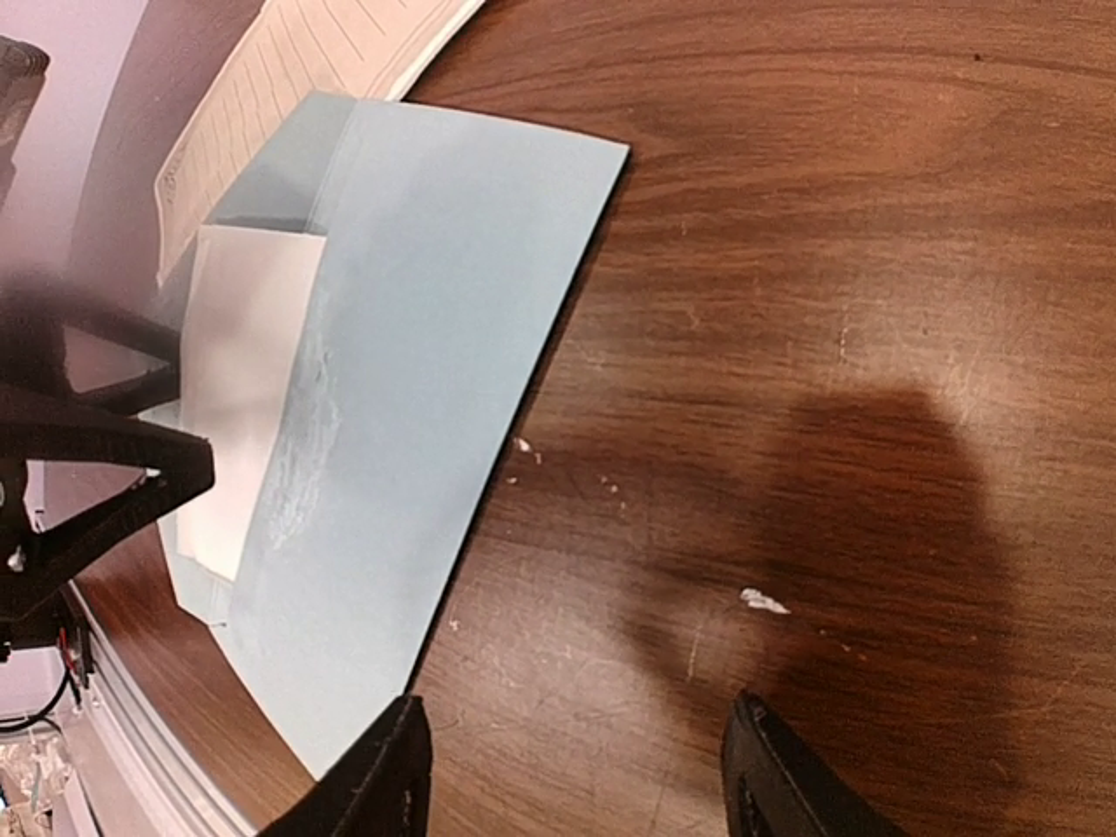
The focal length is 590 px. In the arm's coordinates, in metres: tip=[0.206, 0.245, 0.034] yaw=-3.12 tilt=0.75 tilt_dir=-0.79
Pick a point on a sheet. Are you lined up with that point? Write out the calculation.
Sheet: at (358, 47)
Going straight down, the gripper lands at: (641, 687)
Offset right in the picture ≈ -0.096 m
Offset up in the picture ≈ 0.196 m
Picture right, in the arm's axes = (cos(yaw), sin(yaw)) = (cos(-3.12), sin(-3.12)) = (-1.000, -0.022)
Picture up, in the arm's axes = (-sin(yaw), cos(yaw)) = (0.022, -1.000)
Move = offset right * picture right + offset up * picture up = -0.096 * (-1.000, -0.022) + 0.196 * (0.022, -1.000) = (0.100, -0.194) m
Target = tip + move = (0.206, 0.245) + (0.100, -0.194) = (0.306, 0.051) m
Distance to move = sqrt(0.100^2 + (-0.194)^2) = 0.218 m
Lined up (within 0.02 m)? 0.218 >= 0.02, so no
